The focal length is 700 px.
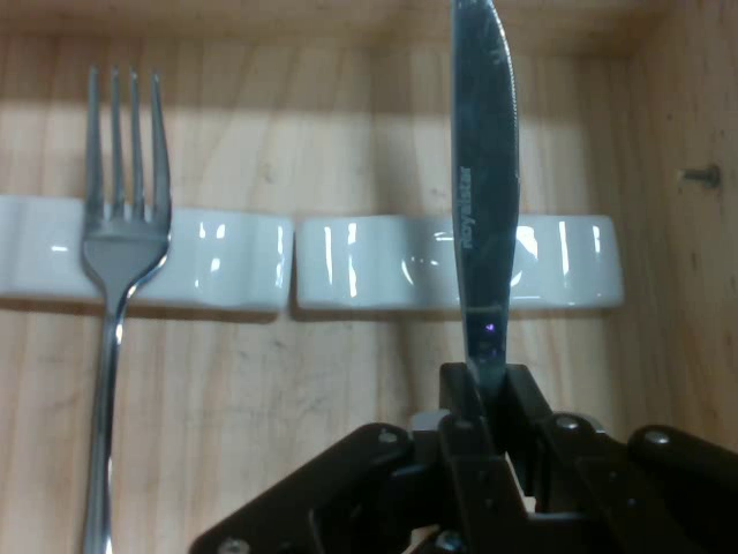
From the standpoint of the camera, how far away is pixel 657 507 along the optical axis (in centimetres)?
10.2

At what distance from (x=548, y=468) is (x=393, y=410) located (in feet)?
0.356

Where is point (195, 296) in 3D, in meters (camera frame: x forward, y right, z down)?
(0.229, -0.057, 0.006)

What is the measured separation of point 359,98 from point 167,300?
10.4 centimetres

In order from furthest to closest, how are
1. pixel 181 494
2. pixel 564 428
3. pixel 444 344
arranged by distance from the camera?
pixel 444 344, pixel 181 494, pixel 564 428

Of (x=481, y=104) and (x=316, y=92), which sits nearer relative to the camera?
(x=481, y=104)

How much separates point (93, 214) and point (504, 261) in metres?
0.136

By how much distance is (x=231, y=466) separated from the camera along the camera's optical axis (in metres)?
0.226

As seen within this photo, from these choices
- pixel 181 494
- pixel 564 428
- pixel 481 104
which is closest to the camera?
pixel 564 428

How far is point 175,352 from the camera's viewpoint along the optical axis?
23.4cm

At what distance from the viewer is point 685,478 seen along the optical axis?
0.407ft

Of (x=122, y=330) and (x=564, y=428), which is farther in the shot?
(x=122, y=330)

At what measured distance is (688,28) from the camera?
0.239m

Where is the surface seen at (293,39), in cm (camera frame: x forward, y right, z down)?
(26.4, -2.9, -8.9)

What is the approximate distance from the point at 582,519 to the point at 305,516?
0.042 meters

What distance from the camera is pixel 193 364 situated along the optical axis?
0.765ft

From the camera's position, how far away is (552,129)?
0.270 meters

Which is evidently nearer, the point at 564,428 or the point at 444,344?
the point at 564,428

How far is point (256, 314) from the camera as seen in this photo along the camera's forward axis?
0.786 feet

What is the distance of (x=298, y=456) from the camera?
0.229m

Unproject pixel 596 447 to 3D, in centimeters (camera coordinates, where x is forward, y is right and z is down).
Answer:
(12.7, 4.1, 3.1)

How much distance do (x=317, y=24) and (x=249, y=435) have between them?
14.8 cm

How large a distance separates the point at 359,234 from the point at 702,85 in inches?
4.85
